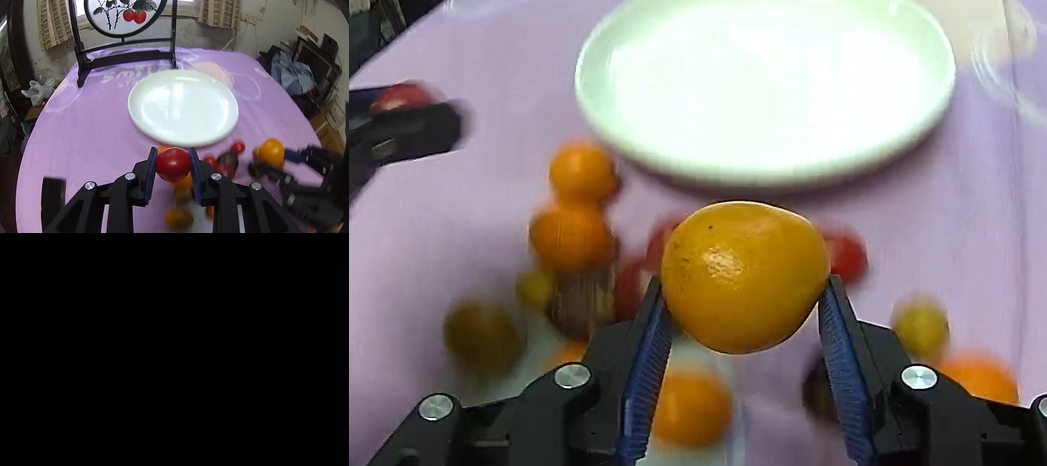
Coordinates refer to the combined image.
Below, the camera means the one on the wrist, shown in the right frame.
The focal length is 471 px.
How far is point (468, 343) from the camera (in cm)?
17.4
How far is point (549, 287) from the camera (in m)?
0.201
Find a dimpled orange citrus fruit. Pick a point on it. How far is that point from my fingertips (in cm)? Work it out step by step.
Where the fingertips would meet: pixel (750, 299), depth: about 12.9 cm
Dimpled orange citrus fruit: pixel (745, 276), depth: about 10.0 cm
Ahead = object depth - fingertip depth = 10.0 - 12.9 = -2.9 cm
Right of the fingertips: about -0.1 cm
Down from the fingertips: about -1.4 cm
Distance = sqrt(ahead^2 + right^2 + down^2) = sqrt((-2.9)^2 + (-0.1)^2 + (-1.4)^2) = 3.2 cm
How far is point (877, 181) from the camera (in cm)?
26.0
